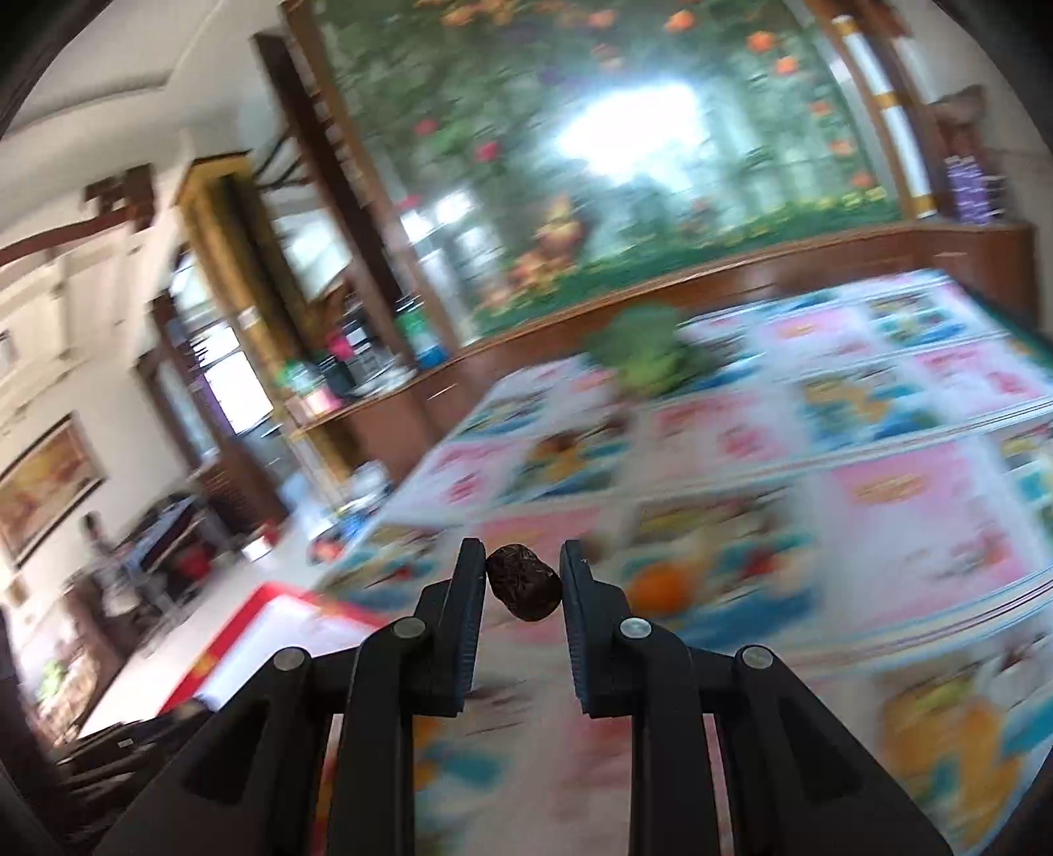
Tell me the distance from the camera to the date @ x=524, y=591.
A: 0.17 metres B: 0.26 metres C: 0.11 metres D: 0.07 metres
C
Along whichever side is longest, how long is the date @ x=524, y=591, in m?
0.03 metres.
